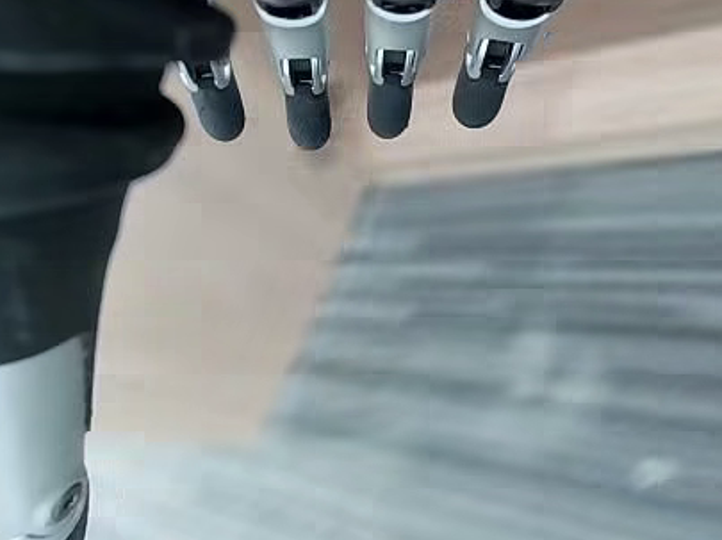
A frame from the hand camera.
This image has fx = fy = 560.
How far from the camera would you say point 412,409 is? Roughly is fine.
Answer:
706 mm
Give me the range from the camera to point 211,528. Roughly is fine.
Answer:
792 mm
So how far away from us is point 690,114 in this picture? Roughly is fine.
Answer:
608 mm
Distance from point 690,114 to point 460,293? Roughly is fine.
Answer:
298 mm
